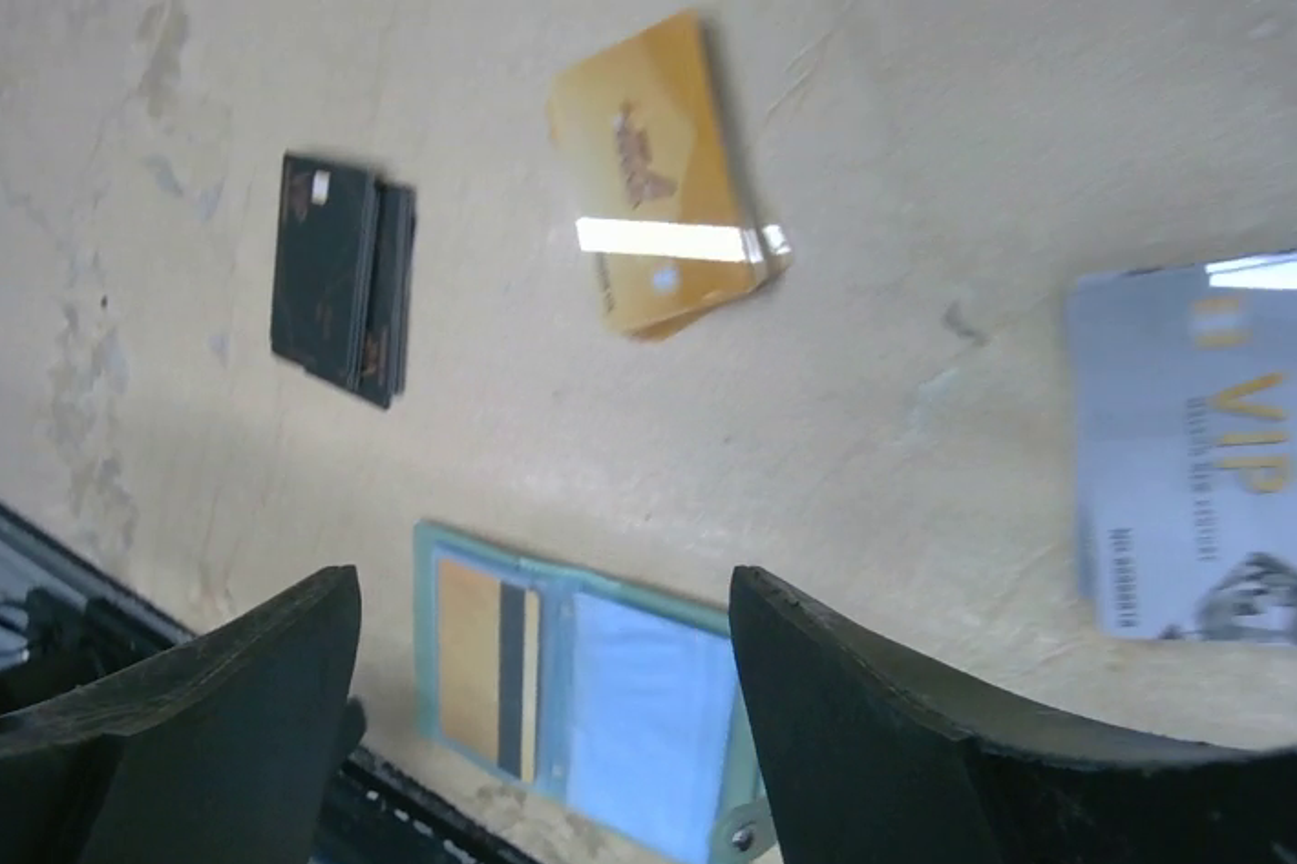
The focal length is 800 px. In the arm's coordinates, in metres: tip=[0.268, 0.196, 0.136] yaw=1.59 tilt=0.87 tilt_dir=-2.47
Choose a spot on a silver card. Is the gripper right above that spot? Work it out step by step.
Silver card: at (1195, 475)
Spot straight below the gripper: (780, 478)
Offset right in the picture ≈ 0.102 m
Offset up in the picture ≈ 0.014 m
Picture right, in the arm's axes = (cos(yaw), sin(yaw)) = (cos(1.59), sin(1.59)) = (-0.019, 1.000)
Picture up, in the arm's axes = (-sin(yaw), cos(yaw)) = (-1.000, -0.019)
Move = offset right × picture right + offset up × picture up = 0.102 × (-0.019, 1.000) + 0.014 × (-1.000, -0.019) = (-0.016, 0.102) m
New position = tip + move = (0.268, 0.196) + (-0.016, 0.102) = (0.252, 0.298) m
Distance to move = √((-0.016)² + 0.102²) = 0.103 m
Lined up (within 0.02 m)? 0.103 ≥ 0.02, so no
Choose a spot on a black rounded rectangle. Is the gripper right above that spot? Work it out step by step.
Black rounded rectangle: at (346, 278)
Spot straight below the gripper: (780, 478)
Offset right in the picture ≈ -0.183 m
Offset up in the picture ≈ 0.067 m
Picture right, in the arm's axes = (cos(yaw), sin(yaw)) = (cos(1.59), sin(1.59)) = (-0.019, 1.000)
Picture up, in the arm's axes = (-sin(yaw), cos(yaw)) = (-1.000, -0.019)
Move = offset right × picture right + offset up × picture up = -0.183 × (-0.019, 1.000) + 0.067 × (-1.000, -0.019) = (-0.064, -0.184) m
New position = tip + move = (0.268, 0.196) + (-0.064, -0.184) = (0.204, 0.012) m
Distance to move = √((-0.064)² + (-0.184)²) = 0.195 m
Lined up (within 0.02 m)? 0.195 ≥ 0.02, so no
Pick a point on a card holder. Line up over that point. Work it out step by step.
Card holder: at (642, 702)
Spot straight below the gripper: (780, 478)
Offset right in the picture ≈ -0.045 m
Offset up in the picture ≈ -0.087 m
Picture right, in the arm's axes = (cos(yaw), sin(yaw)) = (cos(1.59), sin(1.59)) = (-0.019, 1.000)
Picture up, in the arm's axes = (-sin(yaw), cos(yaw)) = (-1.000, -0.019)
Move = offset right × picture right + offset up × picture up = -0.045 × (-0.019, 1.000) + (-0.087) × (-1.000, -0.019) = (0.088, -0.043) m
New position = tip + move = (0.268, 0.196) + (0.088, -0.043) = (0.356, 0.153) m
Distance to move = √(0.088² + (-0.043)²) = 0.098 m
Lined up already (within 0.02 m)? 0.098 ≥ 0.02, so no
